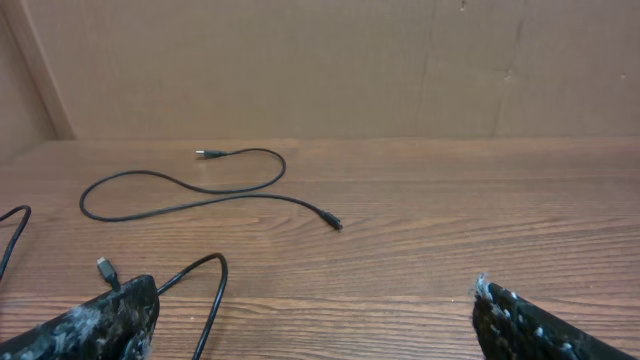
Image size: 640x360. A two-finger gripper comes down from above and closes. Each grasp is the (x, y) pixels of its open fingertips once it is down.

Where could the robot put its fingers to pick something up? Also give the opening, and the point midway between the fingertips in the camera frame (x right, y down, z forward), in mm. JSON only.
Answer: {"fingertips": [[91, 283], [126, 265]], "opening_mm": 33, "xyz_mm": [-213, 94, 325]}

